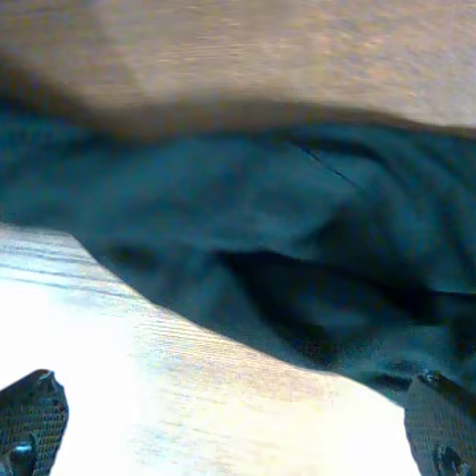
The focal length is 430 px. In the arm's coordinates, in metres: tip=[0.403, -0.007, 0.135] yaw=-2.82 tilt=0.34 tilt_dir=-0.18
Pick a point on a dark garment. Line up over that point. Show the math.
Dark garment: at (360, 245)
Where the gripper would land: (314, 235)
Gap right in the picture ~ 0.023 m
Gap up in the picture ~ -0.003 m
Picture right, in the arm's axes = (cos(yaw), sin(yaw)) = (cos(-2.82), sin(-2.82)) = (-0.949, -0.316)
Picture up, in the arm's axes = (-sin(yaw), cos(yaw)) = (0.316, -0.949)
Move = gap right * picture right + gap up * picture up = 0.023 * (-0.949, -0.316) + (-0.003) * (0.316, -0.949) = (-0.023, -0.004) m
Goal = tip + move = (0.403, -0.007) + (-0.023, -0.004) = (0.380, -0.011) m
Distance to move = sqrt((-0.023)**2 + (-0.004)**2) = 0.023 m
Lined up before moving (within 0.02 m)? 0.023 >= 0.02, so no
